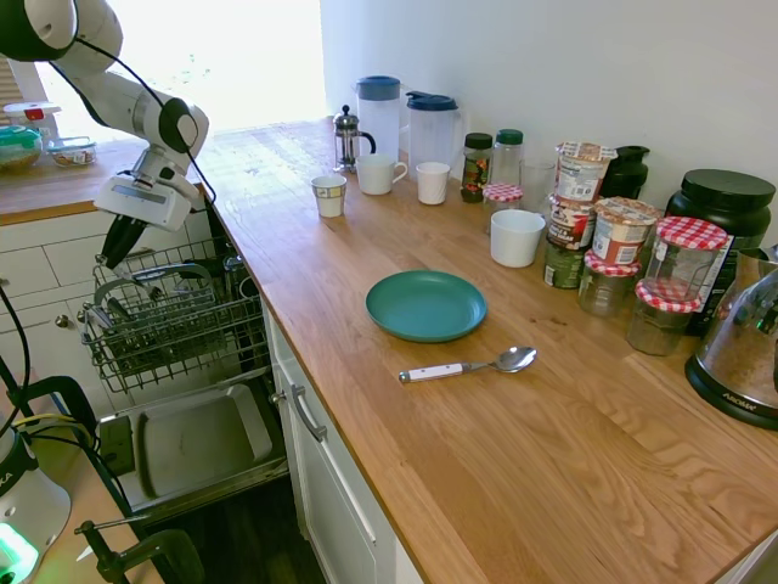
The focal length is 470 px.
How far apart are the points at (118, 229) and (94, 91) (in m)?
0.236
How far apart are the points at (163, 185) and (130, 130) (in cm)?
10.5
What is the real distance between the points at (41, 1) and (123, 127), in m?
0.419
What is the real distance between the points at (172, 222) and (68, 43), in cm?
39.1
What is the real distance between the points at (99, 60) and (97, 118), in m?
0.247
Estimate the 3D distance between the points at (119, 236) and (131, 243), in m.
0.023
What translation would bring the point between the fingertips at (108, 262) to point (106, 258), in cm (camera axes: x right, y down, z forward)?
-0.4, -0.7, -0.1
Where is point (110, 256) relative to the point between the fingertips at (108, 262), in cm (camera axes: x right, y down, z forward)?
0.8, -1.0, -1.1
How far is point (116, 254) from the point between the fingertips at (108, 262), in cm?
2.2
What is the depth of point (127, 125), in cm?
83.2
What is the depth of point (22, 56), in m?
0.469
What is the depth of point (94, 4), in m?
0.582
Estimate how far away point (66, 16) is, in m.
0.471
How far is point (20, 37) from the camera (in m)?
0.445
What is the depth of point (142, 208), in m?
0.873
